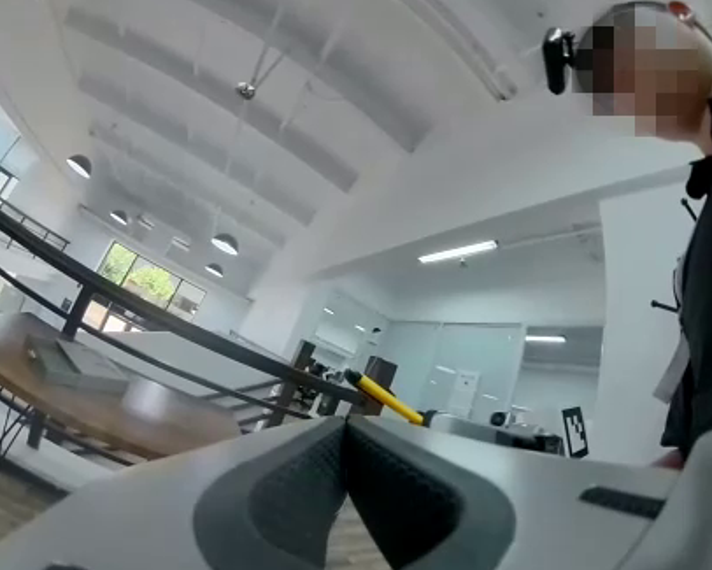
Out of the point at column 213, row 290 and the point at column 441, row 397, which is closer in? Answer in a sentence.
It looks like the point at column 441, row 397 is nearer.

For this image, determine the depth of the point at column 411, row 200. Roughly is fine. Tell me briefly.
Depth: 2.3 m.

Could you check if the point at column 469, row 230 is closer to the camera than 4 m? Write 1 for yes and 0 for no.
1

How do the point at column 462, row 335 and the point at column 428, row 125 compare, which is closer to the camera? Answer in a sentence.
The point at column 428, row 125 is in front.

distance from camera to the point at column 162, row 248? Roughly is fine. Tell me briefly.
About 6.2 m from the camera.

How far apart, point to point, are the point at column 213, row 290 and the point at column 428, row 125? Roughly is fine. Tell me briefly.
Straight line: 6.9 m.

